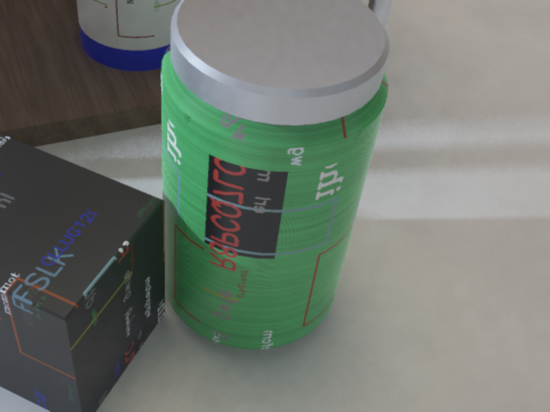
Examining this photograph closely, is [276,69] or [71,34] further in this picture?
[71,34]

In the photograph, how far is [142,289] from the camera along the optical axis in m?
0.30

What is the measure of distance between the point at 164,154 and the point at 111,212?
30 millimetres

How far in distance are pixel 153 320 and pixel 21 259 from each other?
8.4 cm

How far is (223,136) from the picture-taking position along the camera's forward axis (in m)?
0.24

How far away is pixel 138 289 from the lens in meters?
0.30

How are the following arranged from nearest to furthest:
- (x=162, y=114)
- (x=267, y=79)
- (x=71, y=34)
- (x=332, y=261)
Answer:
(x=267, y=79)
(x=162, y=114)
(x=332, y=261)
(x=71, y=34)

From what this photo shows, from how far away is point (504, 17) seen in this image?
56.1cm

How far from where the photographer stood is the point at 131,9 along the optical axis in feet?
1.36

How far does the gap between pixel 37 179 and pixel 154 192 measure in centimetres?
11.1

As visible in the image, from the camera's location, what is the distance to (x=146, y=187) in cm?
40.0

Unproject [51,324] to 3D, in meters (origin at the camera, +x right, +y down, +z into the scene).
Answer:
(-0.076, 0.041, 0.254)

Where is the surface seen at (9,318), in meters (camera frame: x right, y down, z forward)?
(-0.094, 0.040, 0.264)

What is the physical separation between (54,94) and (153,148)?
0.06m

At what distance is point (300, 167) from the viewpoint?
25.2 cm

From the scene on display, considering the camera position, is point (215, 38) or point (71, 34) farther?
point (71, 34)

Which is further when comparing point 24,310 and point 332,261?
point 332,261

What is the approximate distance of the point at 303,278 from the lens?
0.985 ft

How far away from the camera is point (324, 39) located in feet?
0.83

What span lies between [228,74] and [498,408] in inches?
7.72

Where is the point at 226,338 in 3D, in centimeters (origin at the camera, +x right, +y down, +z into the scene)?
(-2.1, 5.8, 32.5)

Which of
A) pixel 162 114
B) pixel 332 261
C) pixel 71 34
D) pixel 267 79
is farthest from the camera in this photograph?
pixel 71 34
